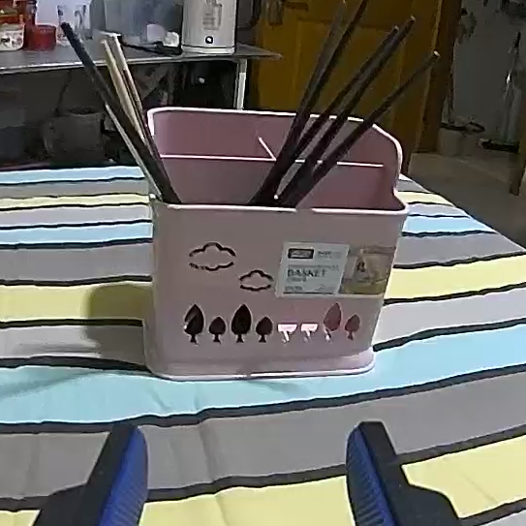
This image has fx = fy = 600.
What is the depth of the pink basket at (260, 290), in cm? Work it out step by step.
Physical span ≈ 13.7 cm
Edges: (152, 242), (395, 247)
Span in the image = √((395 − 152)² + (247 − 242)²) = 243 px
Depth = focal length × physical span / span in the image = 600 × 13.7 / 243 = 33.8 cm
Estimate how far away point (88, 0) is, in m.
1.619
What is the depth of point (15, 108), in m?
1.546
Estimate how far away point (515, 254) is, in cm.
53.8
